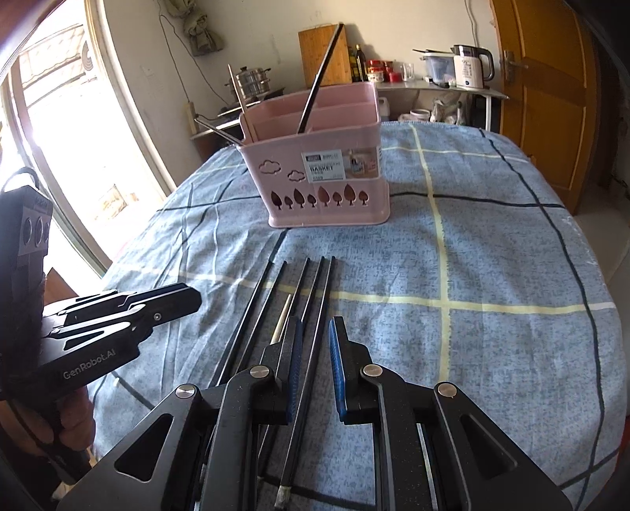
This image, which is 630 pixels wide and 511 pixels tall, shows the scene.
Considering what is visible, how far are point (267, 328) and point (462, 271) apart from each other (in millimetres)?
175

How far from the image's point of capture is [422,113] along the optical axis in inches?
46.82

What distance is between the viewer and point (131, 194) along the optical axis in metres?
2.850

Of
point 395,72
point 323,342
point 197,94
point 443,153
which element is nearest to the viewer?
point 323,342

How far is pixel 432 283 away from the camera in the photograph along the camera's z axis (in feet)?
0.603

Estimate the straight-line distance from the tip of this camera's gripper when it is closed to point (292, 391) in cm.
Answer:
5.8

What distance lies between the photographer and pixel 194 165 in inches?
54.66

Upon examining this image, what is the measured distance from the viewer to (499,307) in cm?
14.9

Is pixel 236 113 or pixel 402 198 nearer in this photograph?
pixel 402 198

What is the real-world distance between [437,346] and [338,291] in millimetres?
94

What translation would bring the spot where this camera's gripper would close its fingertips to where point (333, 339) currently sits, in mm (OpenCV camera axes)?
(8, -4, -30)

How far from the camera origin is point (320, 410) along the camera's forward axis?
141 mm

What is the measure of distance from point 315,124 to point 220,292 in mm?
203

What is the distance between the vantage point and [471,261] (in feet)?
0.606

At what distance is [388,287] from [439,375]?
0.085 meters

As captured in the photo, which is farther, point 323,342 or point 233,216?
point 233,216

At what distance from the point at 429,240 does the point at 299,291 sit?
13.3 cm

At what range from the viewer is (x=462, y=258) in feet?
0.623

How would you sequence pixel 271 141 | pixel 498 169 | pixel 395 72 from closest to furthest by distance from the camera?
pixel 271 141, pixel 498 169, pixel 395 72

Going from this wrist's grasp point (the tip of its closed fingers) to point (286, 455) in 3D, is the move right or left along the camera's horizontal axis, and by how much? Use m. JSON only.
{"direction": "left", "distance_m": 0.019}

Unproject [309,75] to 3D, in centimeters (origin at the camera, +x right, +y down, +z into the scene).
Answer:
(-2.3, -121.1, 121.0)

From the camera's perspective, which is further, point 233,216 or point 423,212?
point 233,216

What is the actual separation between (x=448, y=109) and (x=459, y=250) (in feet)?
4.521

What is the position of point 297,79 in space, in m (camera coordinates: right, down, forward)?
(-0.106, -1.249, 1.283)

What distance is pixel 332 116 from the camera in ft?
0.716

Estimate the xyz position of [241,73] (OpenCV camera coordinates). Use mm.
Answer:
(-423, -1133, 1059)

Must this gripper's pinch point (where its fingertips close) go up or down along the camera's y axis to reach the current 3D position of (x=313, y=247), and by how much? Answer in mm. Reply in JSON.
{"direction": "up", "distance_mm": 54}
